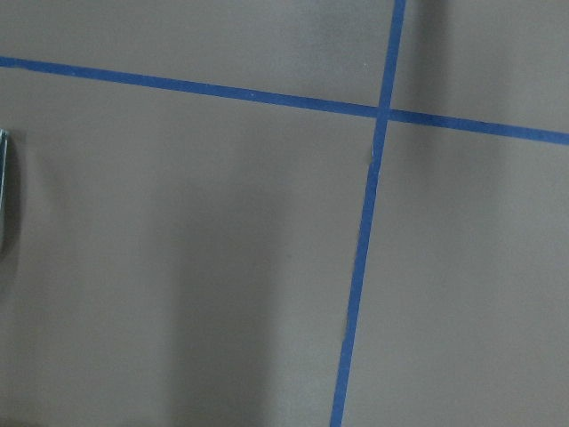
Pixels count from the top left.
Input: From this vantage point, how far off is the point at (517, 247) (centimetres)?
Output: Roughly 36.0 centimetres from the viewpoint.
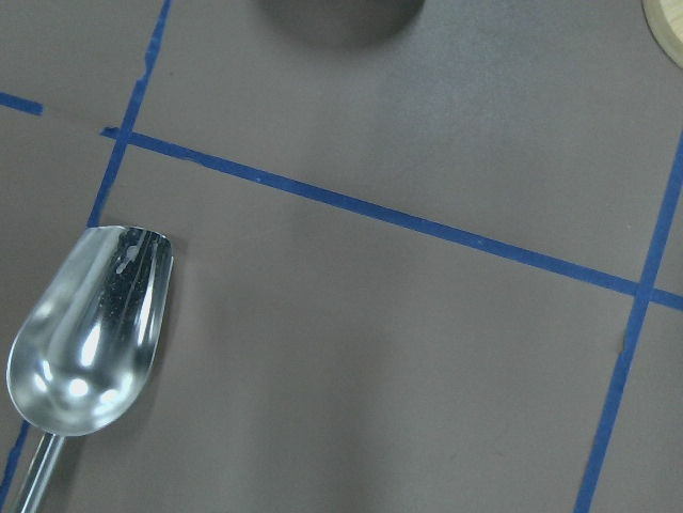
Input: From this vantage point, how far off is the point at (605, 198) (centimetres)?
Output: Roughly 35.7 centimetres from the viewpoint.
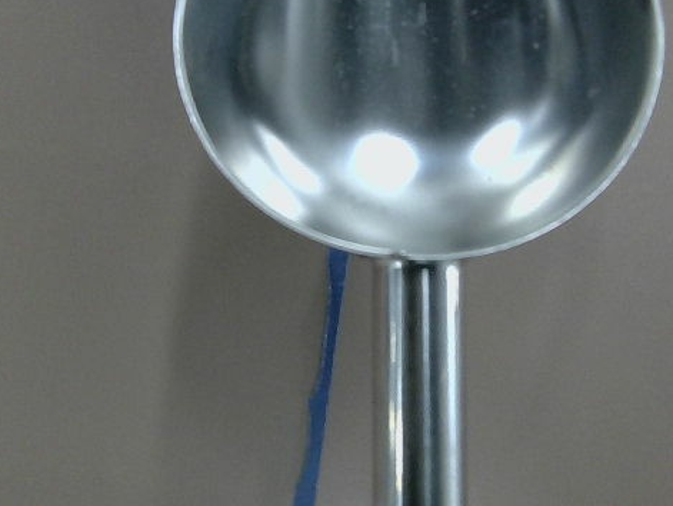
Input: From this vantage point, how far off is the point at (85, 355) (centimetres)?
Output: Roughly 30.9 centimetres from the viewpoint.
